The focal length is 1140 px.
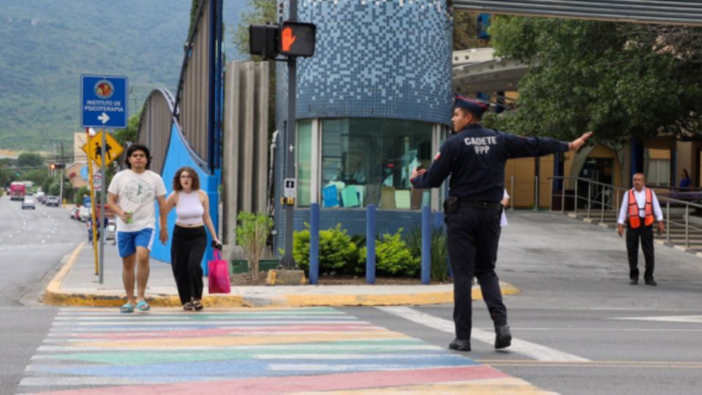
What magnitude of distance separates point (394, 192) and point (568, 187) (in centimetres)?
2584

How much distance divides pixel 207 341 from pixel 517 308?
644 centimetres

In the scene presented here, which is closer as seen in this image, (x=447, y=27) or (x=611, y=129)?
(x=447, y=27)

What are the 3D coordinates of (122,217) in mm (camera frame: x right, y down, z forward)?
(-2643, 233, 13125)

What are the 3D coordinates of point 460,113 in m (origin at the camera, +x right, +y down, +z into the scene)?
(0.92, -0.71, 9.59)

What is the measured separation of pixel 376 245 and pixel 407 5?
13.8 ft

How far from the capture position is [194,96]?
930 inches

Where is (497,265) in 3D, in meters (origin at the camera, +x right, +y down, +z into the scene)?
(2.91, 1.36, 22.53)

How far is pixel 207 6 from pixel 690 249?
1285 centimetres

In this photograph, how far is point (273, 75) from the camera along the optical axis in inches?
1542

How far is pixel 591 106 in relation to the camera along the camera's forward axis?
30250mm

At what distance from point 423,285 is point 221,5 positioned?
6.32 meters

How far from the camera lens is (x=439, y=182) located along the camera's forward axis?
945cm

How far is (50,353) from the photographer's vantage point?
9.06 m

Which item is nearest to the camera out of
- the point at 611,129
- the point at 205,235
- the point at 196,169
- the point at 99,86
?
the point at 205,235

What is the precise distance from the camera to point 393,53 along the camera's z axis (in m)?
19.1

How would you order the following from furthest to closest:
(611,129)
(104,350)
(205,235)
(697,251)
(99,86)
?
(611,129) > (697,251) > (99,86) > (205,235) > (104,350)

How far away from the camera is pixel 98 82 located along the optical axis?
17406mm

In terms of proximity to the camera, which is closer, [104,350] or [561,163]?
[104,350]

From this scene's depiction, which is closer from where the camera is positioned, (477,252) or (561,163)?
(477,252)

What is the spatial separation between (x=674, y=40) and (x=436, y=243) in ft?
43.0

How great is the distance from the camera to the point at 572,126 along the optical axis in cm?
3130

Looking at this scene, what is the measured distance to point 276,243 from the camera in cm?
1981
